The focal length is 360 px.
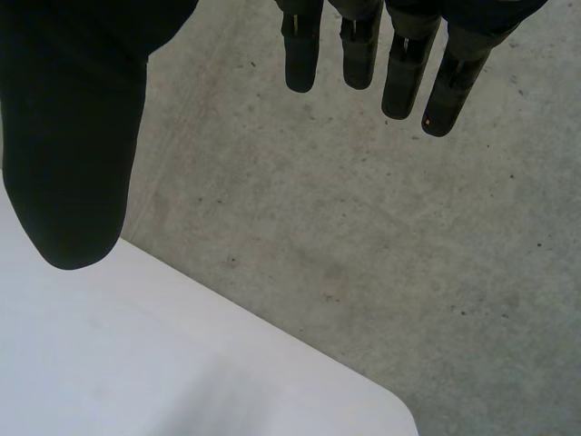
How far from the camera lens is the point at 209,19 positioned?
2.127ft

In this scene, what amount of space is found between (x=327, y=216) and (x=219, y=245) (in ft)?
0.724

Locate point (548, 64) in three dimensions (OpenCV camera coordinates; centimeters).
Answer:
(43.3, -24.9, 58.7)

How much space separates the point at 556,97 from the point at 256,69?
1.692 feet

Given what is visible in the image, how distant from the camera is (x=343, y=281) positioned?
0.689m

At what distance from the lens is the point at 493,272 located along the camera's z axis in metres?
0.650

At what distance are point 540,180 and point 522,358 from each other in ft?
1.096

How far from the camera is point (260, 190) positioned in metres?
0.684

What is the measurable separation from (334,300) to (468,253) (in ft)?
0.860

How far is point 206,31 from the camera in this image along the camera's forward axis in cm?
65.2

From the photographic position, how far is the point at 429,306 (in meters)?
0.674

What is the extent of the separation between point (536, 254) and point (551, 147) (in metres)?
0.189

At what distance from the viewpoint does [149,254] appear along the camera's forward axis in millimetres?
729

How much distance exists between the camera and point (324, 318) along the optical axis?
2.312ft

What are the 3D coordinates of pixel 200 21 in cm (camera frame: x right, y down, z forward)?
(-16.0, -35.5, 65.1)

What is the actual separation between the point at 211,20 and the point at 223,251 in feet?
1.415

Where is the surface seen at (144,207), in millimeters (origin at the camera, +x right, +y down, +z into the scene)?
(-287, -15, 720)

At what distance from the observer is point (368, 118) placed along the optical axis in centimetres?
63.9
